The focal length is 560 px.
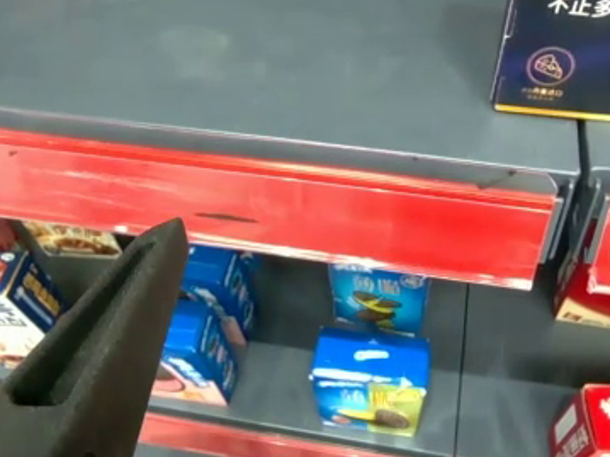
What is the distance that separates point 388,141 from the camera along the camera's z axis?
214mm

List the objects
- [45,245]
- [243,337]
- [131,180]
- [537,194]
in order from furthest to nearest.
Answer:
[45,245] > [243,337] > [131,180] > [537,194]

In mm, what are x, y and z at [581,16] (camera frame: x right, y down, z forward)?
(93, -71, 180)

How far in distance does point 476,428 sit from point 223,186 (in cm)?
43.3

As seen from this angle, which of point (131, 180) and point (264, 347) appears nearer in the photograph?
point (131, 180)

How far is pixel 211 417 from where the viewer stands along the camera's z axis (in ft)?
1.91

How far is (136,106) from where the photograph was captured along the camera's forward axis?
9.56 inches

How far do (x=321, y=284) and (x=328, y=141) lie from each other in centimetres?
45.0

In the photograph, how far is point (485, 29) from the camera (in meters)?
0.25

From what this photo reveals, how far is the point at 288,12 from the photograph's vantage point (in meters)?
0.27

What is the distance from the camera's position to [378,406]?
1.624 feet

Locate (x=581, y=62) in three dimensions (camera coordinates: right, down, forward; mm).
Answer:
(99, -60, 191)

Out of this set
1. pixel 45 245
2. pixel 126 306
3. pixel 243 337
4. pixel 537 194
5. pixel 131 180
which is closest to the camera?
pixel 126 306

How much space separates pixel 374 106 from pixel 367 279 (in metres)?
0.33

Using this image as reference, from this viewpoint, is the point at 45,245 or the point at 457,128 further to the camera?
the point at 45,245

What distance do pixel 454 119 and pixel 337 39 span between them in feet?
0.24

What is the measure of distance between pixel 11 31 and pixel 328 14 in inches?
6.01

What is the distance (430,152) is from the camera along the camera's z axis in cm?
20.8

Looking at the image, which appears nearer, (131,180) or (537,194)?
(537,194)

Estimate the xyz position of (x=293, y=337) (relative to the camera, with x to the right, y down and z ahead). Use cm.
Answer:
(-1.2, 12.2, 62.3)

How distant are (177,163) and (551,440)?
0.47 m

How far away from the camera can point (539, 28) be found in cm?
18.7

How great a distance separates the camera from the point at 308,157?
0.22 metres
